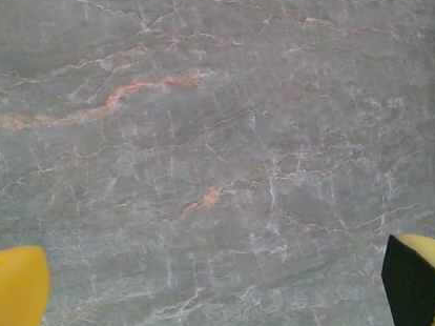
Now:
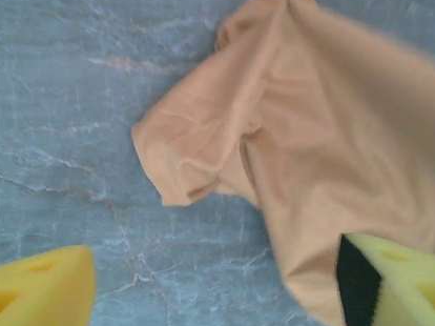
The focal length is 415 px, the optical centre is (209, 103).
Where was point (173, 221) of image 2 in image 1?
[94, 282]
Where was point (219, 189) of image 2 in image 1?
moved
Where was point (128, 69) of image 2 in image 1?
[20, 127]
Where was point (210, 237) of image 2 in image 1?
[137, 290]
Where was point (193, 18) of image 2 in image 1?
[87, 60]
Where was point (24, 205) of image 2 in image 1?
out of view
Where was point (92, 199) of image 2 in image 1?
out of view
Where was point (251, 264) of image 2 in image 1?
[185, 309]
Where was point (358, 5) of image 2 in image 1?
[257, 24]
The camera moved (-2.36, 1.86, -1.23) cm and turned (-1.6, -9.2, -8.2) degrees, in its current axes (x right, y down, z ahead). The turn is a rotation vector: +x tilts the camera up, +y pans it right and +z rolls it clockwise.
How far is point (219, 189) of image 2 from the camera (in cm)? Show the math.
Match in image 1: it moved, so can't triangulate
Depth by eye ≈ 33.1 cm
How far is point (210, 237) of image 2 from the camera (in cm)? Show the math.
Match in image 1: (137, 290)
Lens distortion: small
Corrected for the turn = (137, 290) rotated by (1.6, 9.2, 8.2) degrees = (180, 266)
Disparity in x = 180 − 210 = -30 px
Pixels from centre = 180 − 209 = -29 px
Depth = (focal length × move right − pixels from centre × move ahead) ÷ disparity = (415 × (-2.36) − (-29) × (-1.23)) ÷ (-30) = (-979.4 − 35.67) ÷ (-30) = -1015.07 ÷ (-30) = 33.8 cm
